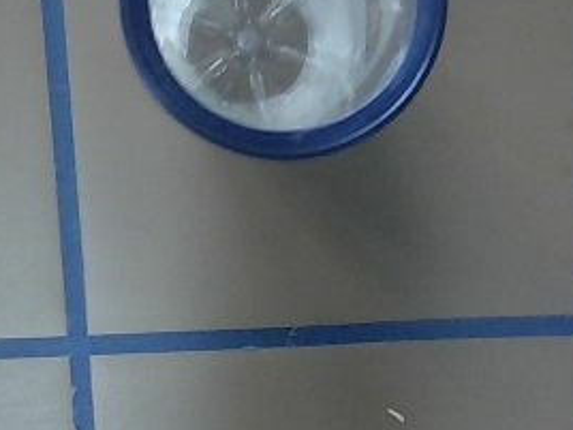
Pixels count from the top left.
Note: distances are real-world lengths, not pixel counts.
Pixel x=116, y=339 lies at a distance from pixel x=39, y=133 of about 10.2 cm.
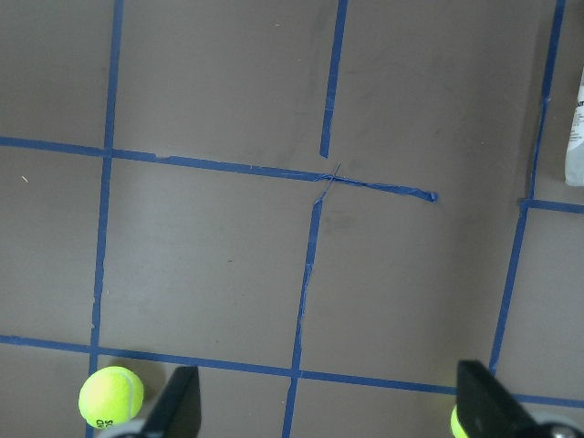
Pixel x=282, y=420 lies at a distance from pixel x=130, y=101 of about 41.9 cm.
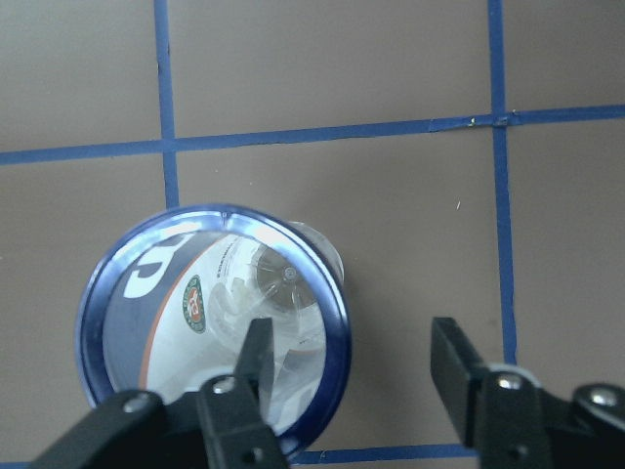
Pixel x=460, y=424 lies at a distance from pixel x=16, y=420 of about 36.4 cm.
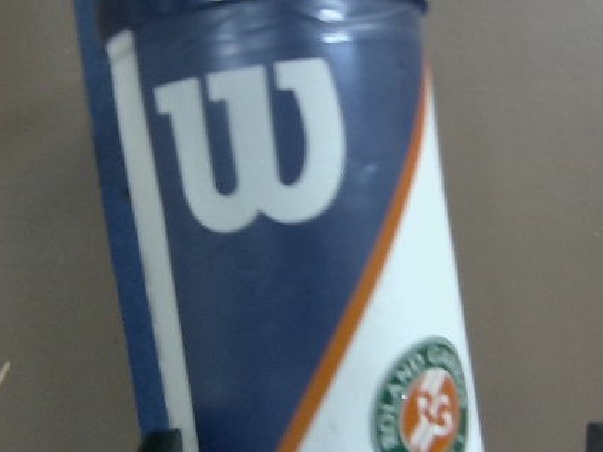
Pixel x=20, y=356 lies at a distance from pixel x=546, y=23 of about 18.6 cm.
